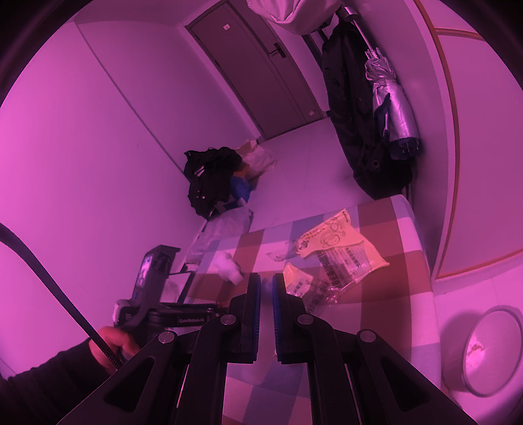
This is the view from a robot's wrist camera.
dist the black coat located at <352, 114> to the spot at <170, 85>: 1730 mm
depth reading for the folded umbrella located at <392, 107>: 258 mm
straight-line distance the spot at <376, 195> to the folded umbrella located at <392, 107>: 259 mm
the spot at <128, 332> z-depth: 162 mm
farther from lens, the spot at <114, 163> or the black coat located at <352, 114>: the spot at <114, 163>
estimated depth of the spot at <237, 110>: 2201 mm
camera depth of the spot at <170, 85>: 1299 mm
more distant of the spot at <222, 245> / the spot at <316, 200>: the spot at <316, 200>
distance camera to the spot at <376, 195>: 471 mm
